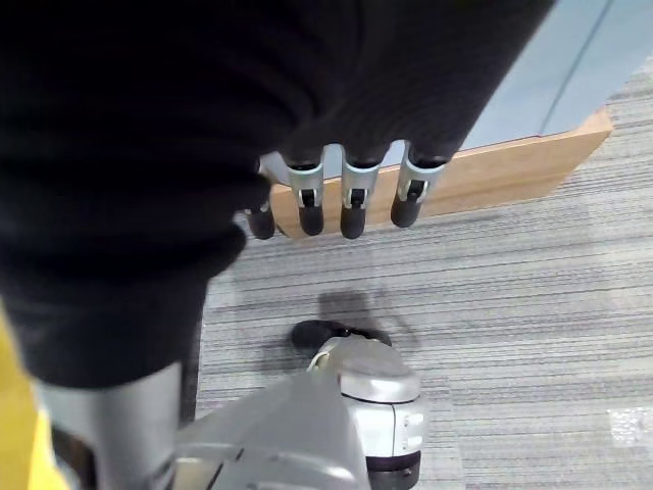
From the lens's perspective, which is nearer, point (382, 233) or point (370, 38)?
point (370, 38)

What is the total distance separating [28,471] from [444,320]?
2.094ft

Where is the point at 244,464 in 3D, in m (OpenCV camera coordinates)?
(-0.026, 0.081, 0.130)

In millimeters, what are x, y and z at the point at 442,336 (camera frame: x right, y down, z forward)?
(235, 133, 573)

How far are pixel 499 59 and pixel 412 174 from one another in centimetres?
8.1

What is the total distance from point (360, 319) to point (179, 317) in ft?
1.824

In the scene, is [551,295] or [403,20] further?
[551,295]

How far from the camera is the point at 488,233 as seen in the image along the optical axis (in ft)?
2.013

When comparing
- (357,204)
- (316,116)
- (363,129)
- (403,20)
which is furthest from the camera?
(357,204)

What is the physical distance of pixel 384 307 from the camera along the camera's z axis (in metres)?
0.601

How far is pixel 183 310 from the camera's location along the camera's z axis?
6.7 cm

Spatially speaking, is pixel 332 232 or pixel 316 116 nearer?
pixel 316 116

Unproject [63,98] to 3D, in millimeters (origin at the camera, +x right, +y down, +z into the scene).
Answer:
(-31, -21, 41)

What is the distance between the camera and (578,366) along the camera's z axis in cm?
53.1

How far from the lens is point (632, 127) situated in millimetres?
622

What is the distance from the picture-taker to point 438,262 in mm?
612

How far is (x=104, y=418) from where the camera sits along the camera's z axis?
6.5 cm

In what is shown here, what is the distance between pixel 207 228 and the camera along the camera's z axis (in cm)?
6.1

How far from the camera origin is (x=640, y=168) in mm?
599

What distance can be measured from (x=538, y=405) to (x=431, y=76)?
622 mm

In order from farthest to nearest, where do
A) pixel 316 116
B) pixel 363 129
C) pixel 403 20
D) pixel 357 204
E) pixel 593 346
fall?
pixel 593 346 → pixel 357 204 → pixel 363 129 → pixel 316 116 → pixel 403 20
